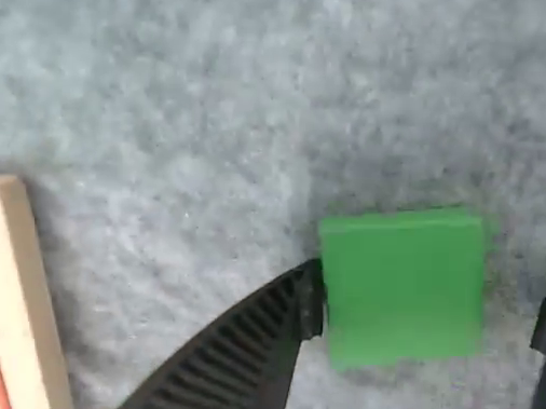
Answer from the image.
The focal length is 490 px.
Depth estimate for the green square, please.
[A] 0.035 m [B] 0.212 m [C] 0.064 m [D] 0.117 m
[D] 0.117 m
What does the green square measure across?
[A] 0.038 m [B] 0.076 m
[A] 0.038 m
